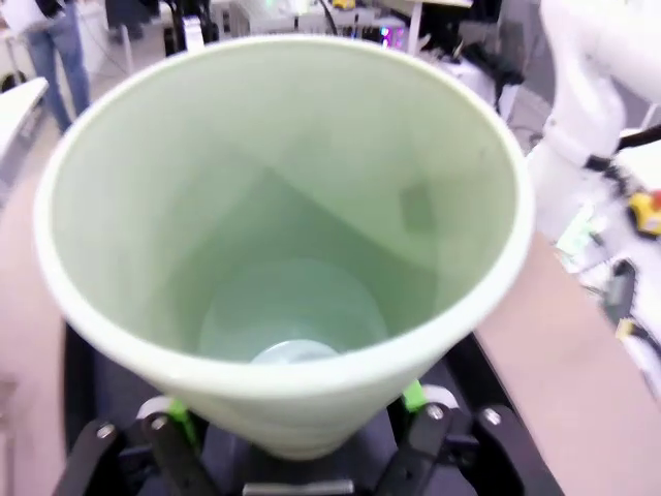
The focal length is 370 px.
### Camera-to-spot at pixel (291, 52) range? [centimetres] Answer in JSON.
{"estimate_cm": 10.5}

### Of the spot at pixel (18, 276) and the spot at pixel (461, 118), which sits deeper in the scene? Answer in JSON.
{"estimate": "spot at pixel (18, 276)"}

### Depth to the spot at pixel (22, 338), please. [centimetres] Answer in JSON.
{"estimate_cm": 24.9}

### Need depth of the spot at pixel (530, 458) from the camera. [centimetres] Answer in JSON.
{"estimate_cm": 7.5}

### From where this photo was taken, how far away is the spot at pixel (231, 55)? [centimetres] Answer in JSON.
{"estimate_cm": 10.2}

